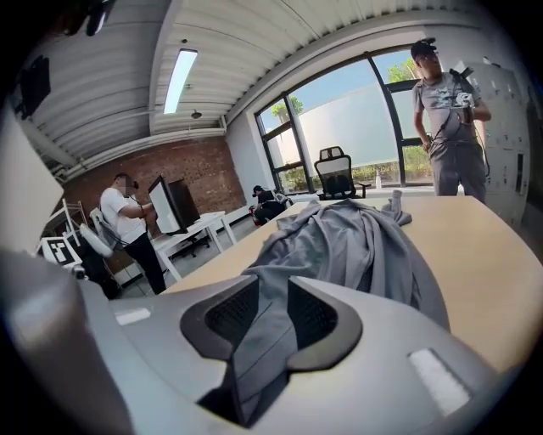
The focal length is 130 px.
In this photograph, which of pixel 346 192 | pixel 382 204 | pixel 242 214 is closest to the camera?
pixel 382 204

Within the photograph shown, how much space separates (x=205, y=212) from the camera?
293.9 centimetres

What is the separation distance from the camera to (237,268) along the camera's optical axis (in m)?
0.373

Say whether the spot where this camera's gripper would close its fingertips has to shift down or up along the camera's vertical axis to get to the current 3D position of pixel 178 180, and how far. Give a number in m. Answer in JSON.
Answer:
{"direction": "up", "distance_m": 0.395}

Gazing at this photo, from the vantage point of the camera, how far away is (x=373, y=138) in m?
1.497

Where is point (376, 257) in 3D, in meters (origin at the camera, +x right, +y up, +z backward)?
(0.196, -0.085, -0.206)

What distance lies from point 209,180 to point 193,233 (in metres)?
2.308

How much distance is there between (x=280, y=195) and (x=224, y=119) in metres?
2.556

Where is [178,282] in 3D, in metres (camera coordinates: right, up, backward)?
(-0.350, -0.245, -0.361)

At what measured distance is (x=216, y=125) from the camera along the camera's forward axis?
9.554 feet

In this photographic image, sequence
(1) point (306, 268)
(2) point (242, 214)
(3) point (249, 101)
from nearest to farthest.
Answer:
(1) point (306, 268) → (3) point (249, 101) → (2) point (242, 214)

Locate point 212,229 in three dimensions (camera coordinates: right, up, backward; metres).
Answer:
(-0.934, -0.227, -1.755)

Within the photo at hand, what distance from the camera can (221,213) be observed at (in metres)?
1.387

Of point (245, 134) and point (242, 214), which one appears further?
point (242, 214)

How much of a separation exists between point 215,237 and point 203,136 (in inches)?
104.31

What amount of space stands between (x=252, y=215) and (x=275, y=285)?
263.2 cm

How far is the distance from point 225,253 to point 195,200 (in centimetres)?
288.4

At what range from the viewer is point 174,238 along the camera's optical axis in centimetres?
96.0

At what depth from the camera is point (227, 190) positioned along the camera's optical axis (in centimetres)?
334.3

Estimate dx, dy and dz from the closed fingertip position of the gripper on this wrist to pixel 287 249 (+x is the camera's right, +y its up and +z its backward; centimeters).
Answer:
(3.8, -4.4, -23.9)

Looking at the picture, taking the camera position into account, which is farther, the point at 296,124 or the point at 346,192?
the point at 296,124

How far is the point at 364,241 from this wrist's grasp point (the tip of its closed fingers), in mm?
273

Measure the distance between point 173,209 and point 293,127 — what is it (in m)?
2.431

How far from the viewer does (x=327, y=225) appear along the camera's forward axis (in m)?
0.400

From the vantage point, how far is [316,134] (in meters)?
2.066

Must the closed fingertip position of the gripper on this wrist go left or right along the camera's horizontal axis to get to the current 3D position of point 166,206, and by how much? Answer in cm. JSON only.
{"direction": "left", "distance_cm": 78.4}

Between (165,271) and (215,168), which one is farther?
(215,168)
